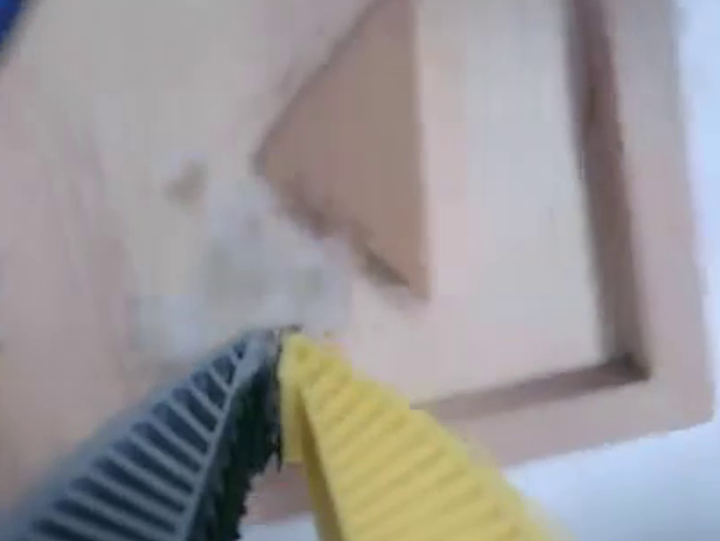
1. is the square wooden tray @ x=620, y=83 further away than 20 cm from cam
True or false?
false
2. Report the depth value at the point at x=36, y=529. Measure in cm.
9.0 cm
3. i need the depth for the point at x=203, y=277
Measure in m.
0.128 m
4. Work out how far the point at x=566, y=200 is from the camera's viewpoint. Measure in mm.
129 mm
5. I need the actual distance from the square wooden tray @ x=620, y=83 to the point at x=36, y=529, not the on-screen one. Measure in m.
0.096 m
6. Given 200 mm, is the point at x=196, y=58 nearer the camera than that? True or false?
true
